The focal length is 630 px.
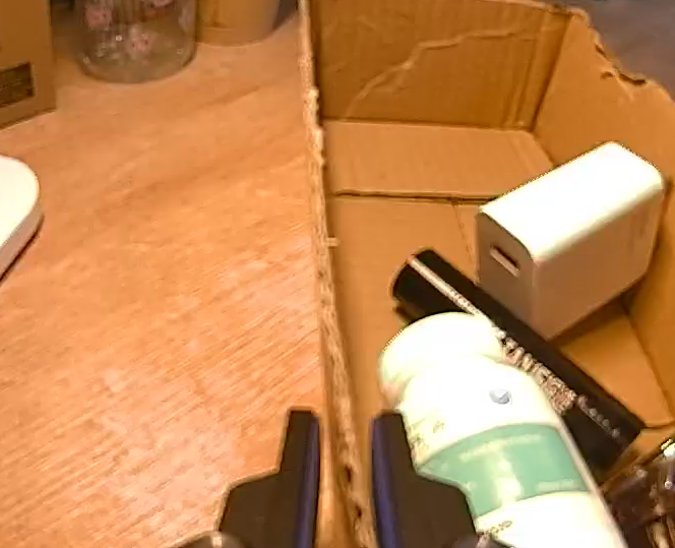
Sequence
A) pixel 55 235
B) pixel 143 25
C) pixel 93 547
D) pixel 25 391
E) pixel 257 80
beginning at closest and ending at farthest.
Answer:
pixel 93 547 → pixel 25 391 → pixel 55 235 → pixel 143 25 → pixel 257 80

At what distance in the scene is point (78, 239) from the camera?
210 millimetres

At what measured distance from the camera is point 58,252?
0.20 metres

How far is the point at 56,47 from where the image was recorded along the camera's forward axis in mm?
313

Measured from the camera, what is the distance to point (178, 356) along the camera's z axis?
18.0cm

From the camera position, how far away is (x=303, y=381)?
18.1 cm

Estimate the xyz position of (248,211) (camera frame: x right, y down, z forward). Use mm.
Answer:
(-33, -23, 233)

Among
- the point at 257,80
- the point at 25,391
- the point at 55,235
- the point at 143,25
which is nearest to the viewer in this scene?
the point at 25,391

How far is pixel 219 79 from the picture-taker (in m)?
0.31

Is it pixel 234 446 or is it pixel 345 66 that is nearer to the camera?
pixel 234 446

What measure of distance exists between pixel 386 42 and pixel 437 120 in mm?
46

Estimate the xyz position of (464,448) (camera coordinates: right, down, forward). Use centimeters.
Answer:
(2.5, 3.4, 11.8)

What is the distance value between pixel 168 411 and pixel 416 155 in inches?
6.08

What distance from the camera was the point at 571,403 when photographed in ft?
0.51

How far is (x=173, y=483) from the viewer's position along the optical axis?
15.1 centimetres

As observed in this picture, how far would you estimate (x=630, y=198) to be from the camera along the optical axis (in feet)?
0.56

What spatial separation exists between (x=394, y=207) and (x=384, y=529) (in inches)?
6.49

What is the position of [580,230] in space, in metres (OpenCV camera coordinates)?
(0.068, -0.012, 0.166)

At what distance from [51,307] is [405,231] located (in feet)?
0.42

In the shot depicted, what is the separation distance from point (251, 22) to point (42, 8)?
0.13 m

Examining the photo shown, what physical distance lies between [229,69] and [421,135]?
0.370 feet

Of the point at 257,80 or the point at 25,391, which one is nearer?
the point at 25,391
